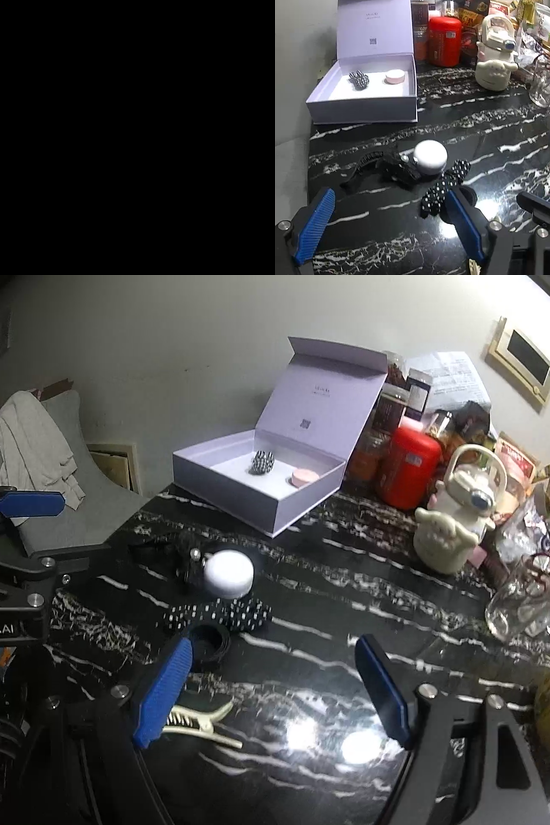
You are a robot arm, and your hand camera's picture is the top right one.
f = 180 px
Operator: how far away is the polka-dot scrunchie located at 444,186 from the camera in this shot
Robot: 22.5 cm.
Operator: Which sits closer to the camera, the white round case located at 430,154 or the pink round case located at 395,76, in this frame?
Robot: The white round case.
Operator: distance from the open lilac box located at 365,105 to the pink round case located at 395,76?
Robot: 15.5 cm.
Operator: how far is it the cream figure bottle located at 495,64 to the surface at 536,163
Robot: 23.2 cm.
